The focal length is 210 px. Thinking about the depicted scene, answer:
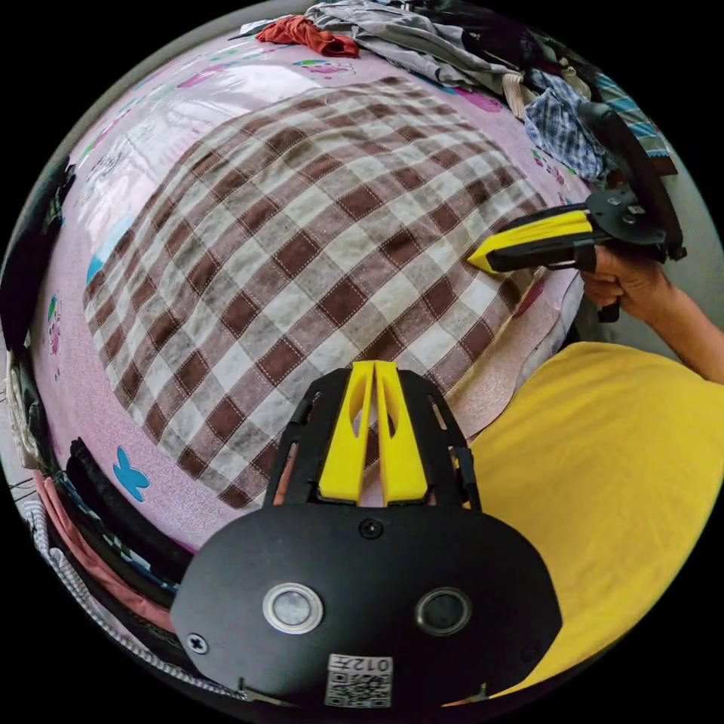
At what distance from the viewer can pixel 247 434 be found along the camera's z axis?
180 millimetres

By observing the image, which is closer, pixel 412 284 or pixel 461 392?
pixel 412 284

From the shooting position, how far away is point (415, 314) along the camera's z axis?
183 mm

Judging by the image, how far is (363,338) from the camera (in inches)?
7.06

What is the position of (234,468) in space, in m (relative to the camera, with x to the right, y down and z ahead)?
(-0.134, 0.104, 0.183)

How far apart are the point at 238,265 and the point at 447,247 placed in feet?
0.660

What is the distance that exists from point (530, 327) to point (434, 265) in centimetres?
20.9

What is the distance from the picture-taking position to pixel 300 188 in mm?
158

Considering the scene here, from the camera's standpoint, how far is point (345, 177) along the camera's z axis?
0.524ft

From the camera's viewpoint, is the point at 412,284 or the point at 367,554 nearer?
the point at 367,554

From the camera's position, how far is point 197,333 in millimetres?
167

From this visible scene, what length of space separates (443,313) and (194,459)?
0.302 meters

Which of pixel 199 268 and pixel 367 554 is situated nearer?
pixel 367 554

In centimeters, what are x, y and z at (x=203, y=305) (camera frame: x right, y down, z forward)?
(-15.3, -6.0, 16.3)

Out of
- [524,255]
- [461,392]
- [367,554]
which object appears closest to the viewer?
[367,554]

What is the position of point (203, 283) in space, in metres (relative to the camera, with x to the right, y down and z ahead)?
(-0.154, -0.082, 0.159)

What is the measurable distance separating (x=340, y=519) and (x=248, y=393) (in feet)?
0.538

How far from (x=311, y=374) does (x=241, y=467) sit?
0.127m

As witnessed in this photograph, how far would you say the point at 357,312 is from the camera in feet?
0.584

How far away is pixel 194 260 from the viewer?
6.04 inches

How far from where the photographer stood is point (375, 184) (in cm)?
16.5

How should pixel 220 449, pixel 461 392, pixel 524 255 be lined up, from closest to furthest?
pixel 524 255
pixel 220 449
pixel 461 392

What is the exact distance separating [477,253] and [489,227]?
0.204ft
